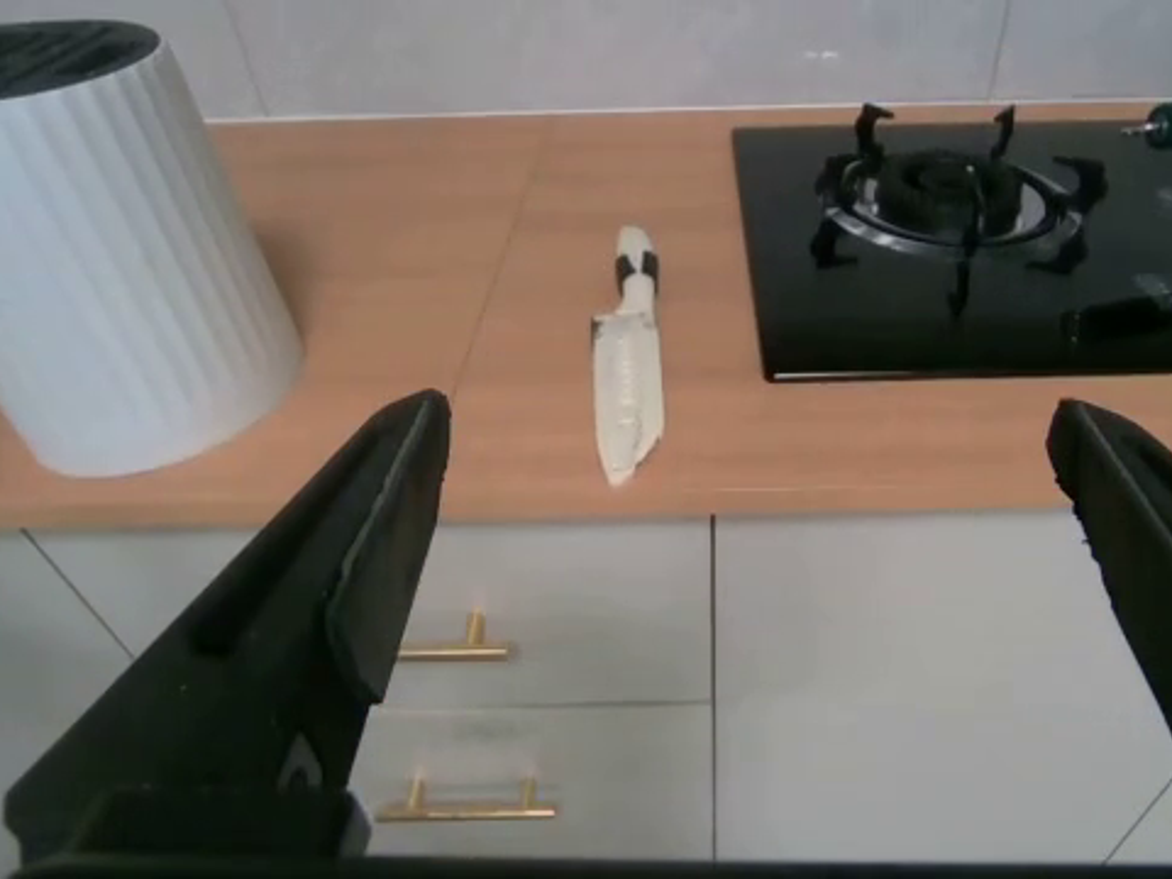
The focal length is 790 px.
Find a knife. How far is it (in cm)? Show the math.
Position in the image: (628, 379)
Edge pixels: (592, 355), (660, 355)
Size in the image = 660 - 592 = 68 px
Physical size ≈ 3.9 cm
Depth = focal length × physical size / size in the image = 790 × 3.9 / 68 = 45.3 cm
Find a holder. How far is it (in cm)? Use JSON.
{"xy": [89, 245], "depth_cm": 35.6}
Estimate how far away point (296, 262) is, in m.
0.570
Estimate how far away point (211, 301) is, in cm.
42.1
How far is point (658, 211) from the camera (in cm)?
60.6
